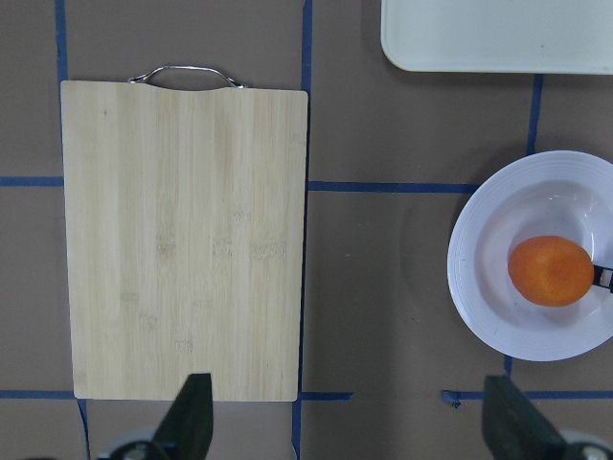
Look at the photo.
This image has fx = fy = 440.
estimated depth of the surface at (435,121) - 46.2 cm
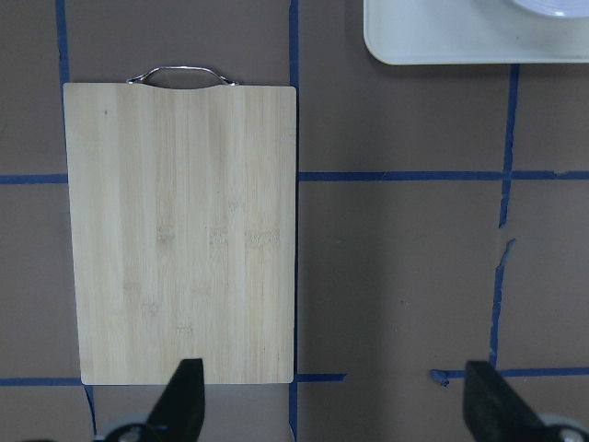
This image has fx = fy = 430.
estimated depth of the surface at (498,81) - 46.3 cm
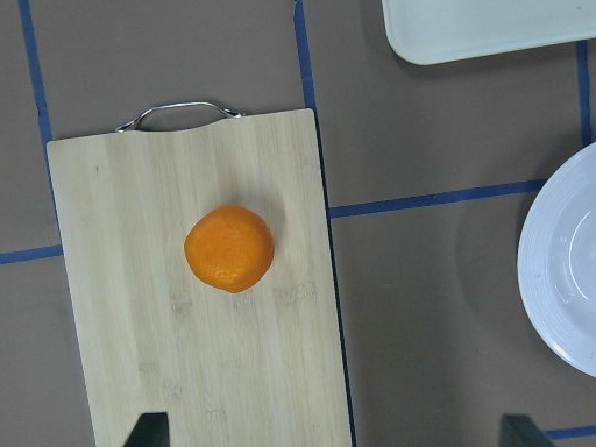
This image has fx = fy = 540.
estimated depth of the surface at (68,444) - 52.1 cm
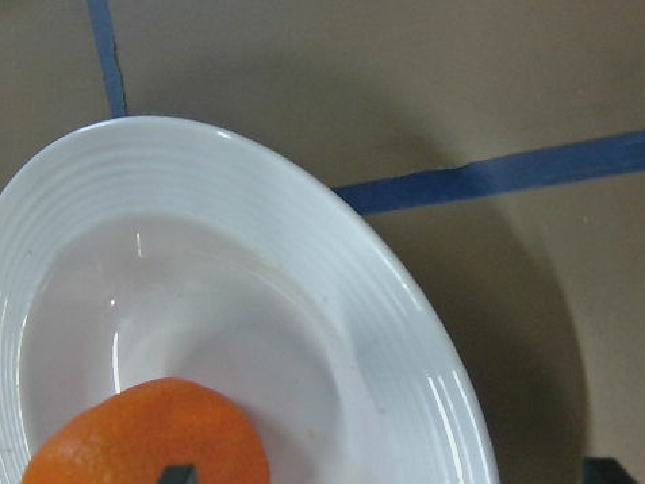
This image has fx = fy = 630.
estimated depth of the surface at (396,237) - 19.0 cm
